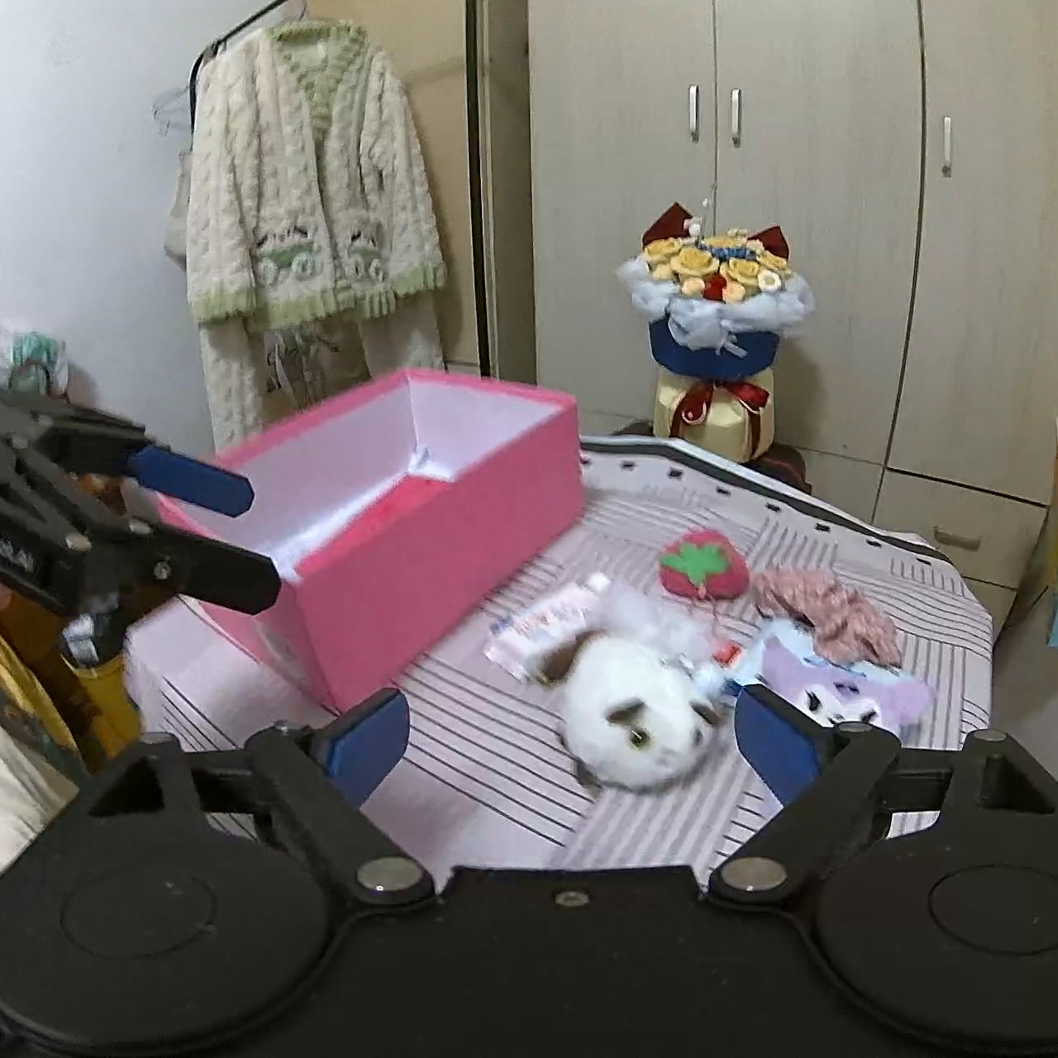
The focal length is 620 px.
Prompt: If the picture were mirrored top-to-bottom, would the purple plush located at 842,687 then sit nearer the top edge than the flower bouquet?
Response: yes

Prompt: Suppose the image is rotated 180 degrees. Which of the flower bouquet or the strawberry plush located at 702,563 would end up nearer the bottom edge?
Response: the flower bouquet

